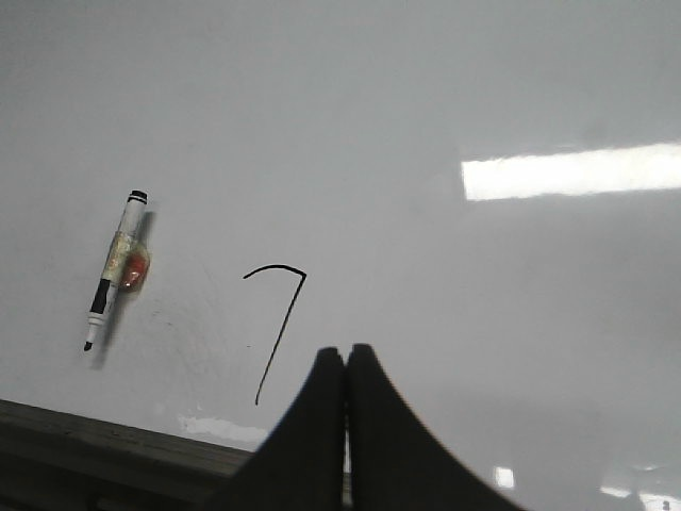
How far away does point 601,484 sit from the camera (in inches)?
10.83

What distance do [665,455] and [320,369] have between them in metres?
0.253

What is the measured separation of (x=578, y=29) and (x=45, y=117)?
0.540 m

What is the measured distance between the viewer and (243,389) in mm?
375

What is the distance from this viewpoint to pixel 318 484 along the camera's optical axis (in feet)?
0.216

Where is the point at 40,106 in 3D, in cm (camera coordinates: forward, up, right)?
(59.3, 15.5, -34.3)

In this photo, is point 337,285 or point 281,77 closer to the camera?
point 337,285

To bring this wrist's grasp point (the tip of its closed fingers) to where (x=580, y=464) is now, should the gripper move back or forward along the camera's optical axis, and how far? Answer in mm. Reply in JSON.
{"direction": "forward", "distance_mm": 164}

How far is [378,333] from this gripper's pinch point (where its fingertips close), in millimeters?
236

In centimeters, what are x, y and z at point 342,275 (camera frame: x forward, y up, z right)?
(37.7, -2.2, -0.2)

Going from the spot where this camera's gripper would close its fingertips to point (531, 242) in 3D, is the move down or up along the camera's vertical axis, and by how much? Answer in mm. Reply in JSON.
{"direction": "up", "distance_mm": 33}

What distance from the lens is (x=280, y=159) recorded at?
439 mm

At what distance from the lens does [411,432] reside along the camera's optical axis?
3.10 inches

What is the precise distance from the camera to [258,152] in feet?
1.481

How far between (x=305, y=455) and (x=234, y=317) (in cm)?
33.6

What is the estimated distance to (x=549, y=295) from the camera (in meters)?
0.318

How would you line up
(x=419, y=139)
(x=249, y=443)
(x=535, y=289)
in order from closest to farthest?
(x=535, y=289)
(x=249, y=443)
(x=419, y=139)

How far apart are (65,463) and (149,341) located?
5.42 inches

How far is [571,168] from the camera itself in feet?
1.119

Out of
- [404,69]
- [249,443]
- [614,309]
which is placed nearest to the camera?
[614,309]

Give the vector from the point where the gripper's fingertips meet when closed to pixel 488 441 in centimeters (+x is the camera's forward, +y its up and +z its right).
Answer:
(18.5, -8.2, 8.2)

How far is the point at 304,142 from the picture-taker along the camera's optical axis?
435 millimetres

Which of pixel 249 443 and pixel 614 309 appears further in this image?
pixel 249 443

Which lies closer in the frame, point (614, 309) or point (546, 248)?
point (614, 309)

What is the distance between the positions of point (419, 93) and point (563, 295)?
0.189m

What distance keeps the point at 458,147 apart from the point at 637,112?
11.4 centimetres

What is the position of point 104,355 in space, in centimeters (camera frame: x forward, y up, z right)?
(43.5, -9.1, -19.9)
